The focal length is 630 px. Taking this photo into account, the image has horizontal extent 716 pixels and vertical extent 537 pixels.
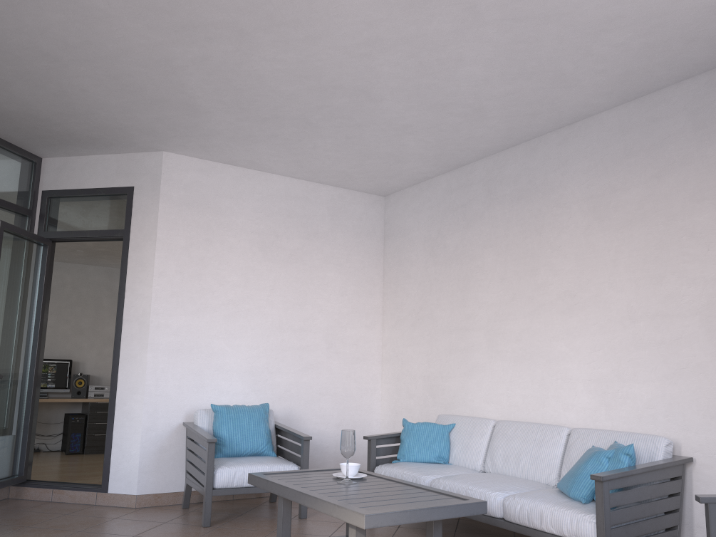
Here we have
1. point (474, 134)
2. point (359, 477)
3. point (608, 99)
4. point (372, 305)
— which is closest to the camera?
point (359, 477)

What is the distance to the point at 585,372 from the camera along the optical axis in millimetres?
4263

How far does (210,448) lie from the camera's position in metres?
4.44

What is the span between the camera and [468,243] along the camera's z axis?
540 centimetres

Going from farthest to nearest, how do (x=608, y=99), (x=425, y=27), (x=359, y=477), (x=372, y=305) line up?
(x=372, y=305), (x=608, y=99), (x=359, y=477), (x=425, y=27)

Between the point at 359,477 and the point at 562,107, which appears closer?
the point at 359,477

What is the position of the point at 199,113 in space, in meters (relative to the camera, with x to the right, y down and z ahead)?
(-1.14, -1.12, 4.57)

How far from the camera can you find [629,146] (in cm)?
417

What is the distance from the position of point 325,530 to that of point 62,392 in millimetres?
6202

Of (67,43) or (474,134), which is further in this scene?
(474,134)

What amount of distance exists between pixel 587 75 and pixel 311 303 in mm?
3164

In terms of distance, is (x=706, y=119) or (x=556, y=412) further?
(x=556, y=412)

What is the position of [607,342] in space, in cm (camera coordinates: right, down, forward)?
(164, 48, 415)

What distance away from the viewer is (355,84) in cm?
405

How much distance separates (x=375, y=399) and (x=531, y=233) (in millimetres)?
2375

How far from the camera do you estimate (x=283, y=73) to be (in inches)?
155

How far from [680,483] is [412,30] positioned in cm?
288

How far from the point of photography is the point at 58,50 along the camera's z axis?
3710 millimetres

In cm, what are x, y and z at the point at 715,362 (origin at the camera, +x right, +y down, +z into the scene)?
(201, 53, 355)

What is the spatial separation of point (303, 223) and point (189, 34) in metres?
2.69

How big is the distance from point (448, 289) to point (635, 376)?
1.92 m

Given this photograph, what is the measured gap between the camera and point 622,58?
365cm

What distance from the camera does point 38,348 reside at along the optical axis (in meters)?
5.27
